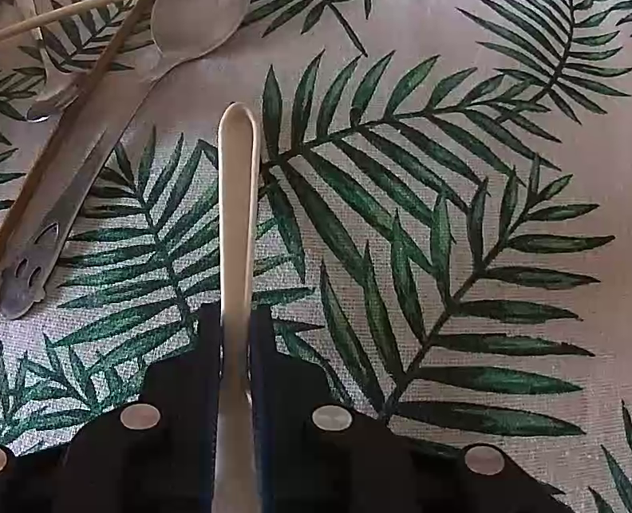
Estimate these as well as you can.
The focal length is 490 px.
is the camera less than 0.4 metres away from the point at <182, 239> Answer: Yes.
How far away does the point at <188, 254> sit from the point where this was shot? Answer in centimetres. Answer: 14.6 centimetres.
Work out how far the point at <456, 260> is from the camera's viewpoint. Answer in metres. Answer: 0.145 metres.
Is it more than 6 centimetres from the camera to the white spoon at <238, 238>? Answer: Yes.
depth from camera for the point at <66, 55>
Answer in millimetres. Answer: 181 millimetres.
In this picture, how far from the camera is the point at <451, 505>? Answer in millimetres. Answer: 73 millimetres.
